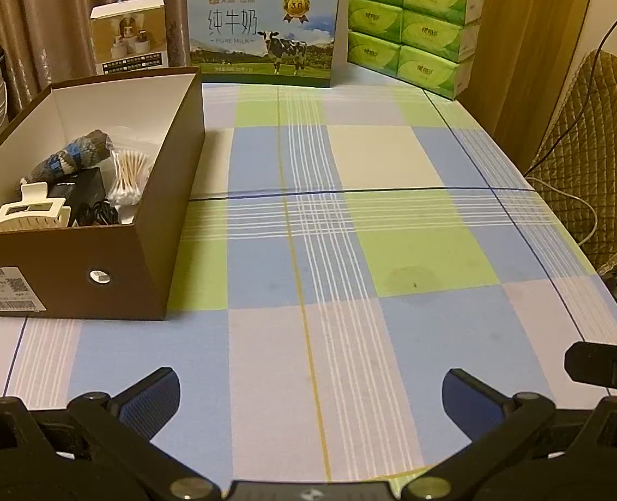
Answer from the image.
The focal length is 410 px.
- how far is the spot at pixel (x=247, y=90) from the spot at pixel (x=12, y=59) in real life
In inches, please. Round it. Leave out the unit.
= 51
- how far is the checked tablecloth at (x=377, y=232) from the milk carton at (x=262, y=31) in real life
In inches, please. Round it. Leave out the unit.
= 18
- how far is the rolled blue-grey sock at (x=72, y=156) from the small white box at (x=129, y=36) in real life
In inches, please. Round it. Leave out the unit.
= 12
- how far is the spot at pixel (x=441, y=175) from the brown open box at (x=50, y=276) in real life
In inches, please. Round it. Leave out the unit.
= 20
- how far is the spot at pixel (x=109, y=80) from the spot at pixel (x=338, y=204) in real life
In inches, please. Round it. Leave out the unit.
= 15
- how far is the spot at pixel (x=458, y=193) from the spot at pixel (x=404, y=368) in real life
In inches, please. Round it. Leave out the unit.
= 12
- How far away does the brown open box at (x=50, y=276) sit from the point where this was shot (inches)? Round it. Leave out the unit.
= 12
